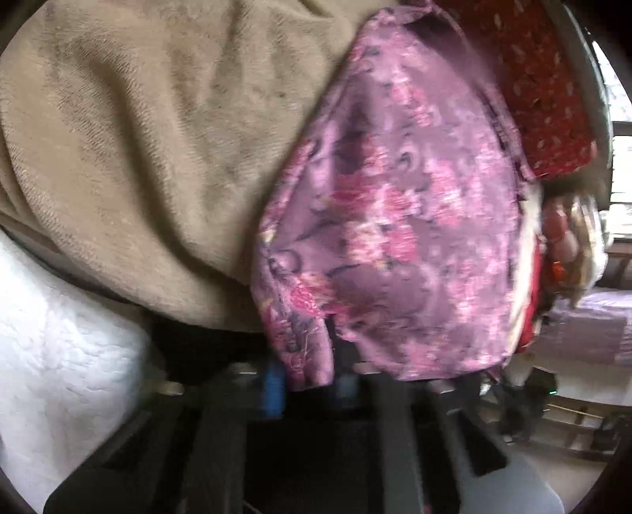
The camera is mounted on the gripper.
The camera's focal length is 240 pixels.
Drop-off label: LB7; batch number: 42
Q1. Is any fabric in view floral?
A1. Yes, one piece is.

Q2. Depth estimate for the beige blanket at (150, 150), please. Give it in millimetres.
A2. Approximately 67mm

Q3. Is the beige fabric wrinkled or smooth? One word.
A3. Wrinkled

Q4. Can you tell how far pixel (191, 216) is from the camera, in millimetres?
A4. Approximately 80mm

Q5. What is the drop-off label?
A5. It's LB7.

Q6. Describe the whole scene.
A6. A purple cloth with pink flowers is at the black gripper, next to a large beige fabric and a white textured one. Red patterned fabric and a clear plastic bag with reddish contents are on the right. Bright window panes show at the right edge, and the view looks turned sideways.

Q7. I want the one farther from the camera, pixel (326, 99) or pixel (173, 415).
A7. Pixel (326, 99)

